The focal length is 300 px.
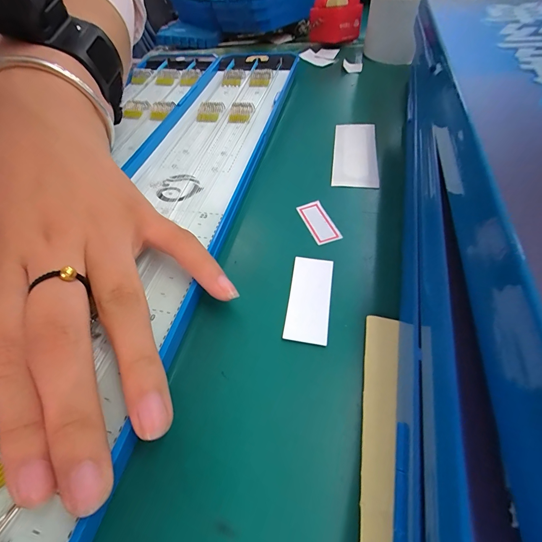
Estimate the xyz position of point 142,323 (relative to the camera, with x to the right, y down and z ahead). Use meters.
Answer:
(-0.051, 0.021, 0.119)

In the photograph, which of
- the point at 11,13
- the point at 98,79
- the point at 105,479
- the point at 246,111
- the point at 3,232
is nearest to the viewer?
the point at 105,479

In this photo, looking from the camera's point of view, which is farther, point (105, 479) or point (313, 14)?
point (313, 14)

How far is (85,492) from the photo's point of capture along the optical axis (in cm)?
8.9

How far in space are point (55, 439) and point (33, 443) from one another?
1.1cm

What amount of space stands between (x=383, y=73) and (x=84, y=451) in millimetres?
393

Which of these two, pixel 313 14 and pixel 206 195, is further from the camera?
pixel 313 14

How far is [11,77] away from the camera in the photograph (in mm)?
152

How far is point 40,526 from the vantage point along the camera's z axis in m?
0.094

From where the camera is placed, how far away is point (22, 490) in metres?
0.091

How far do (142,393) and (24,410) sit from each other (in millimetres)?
37

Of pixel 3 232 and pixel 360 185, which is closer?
pixel 3 232

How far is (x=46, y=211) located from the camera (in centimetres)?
13.1

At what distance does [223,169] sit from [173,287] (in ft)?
0.340

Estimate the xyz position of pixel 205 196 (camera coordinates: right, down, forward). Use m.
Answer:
(-0.042, -0.048, 0.195)

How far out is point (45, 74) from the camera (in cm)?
15.8

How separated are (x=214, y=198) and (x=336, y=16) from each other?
32.7 centimetres

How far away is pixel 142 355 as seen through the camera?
0.359ft

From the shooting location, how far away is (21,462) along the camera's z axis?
0.093 metres

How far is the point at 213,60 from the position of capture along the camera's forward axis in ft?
1.123

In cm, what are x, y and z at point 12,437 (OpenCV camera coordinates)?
(-8.2, 5.3, 9.4)

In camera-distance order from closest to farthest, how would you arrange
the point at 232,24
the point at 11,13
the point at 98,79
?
the point at 11,13, the point at 98,79, the point at 232,24
